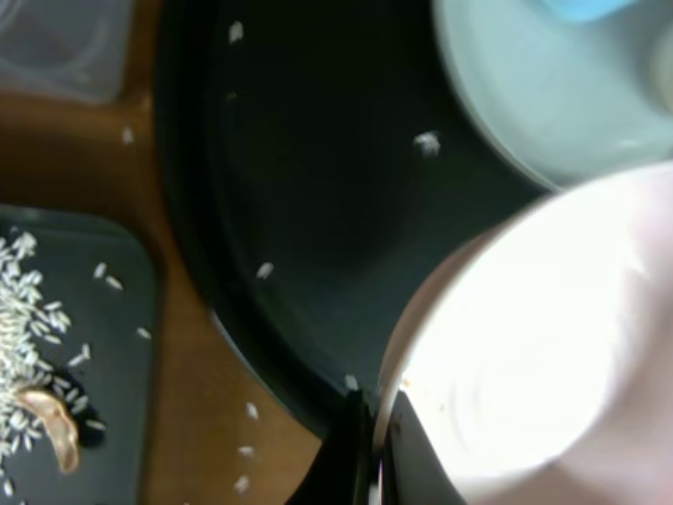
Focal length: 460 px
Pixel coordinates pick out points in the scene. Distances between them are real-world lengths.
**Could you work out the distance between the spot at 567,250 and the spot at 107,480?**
approx. 20.9 centimetres

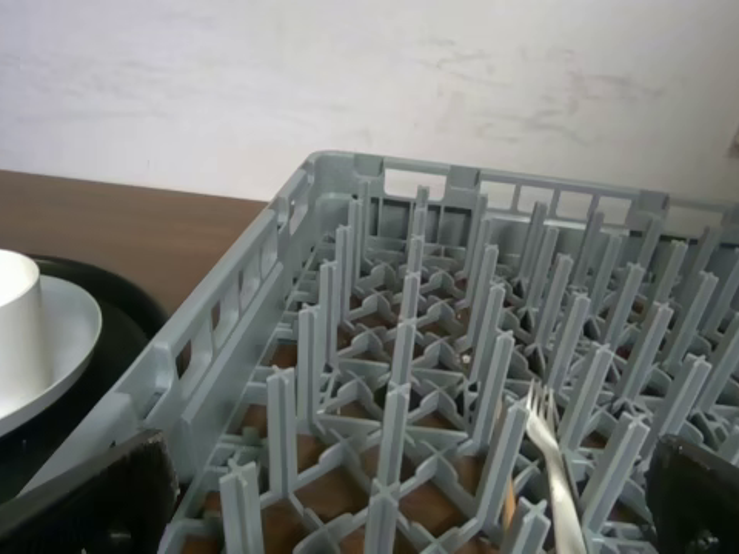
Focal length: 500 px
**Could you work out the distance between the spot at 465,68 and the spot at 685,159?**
approx. 27.4 centimetres

